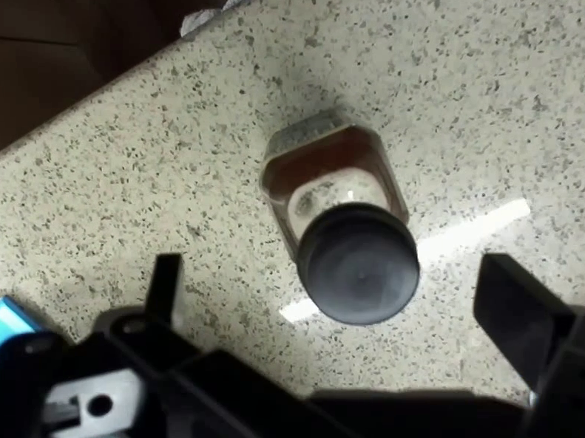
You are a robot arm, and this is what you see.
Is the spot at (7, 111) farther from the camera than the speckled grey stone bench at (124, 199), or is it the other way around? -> spot at (7, 111)
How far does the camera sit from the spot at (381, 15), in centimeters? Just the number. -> 36.4
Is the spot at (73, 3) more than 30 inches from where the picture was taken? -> Yes
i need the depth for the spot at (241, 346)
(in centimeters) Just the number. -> 42.7
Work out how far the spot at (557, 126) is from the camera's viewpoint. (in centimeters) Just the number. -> 38.7
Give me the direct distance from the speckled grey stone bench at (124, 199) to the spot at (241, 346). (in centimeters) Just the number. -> 14.7
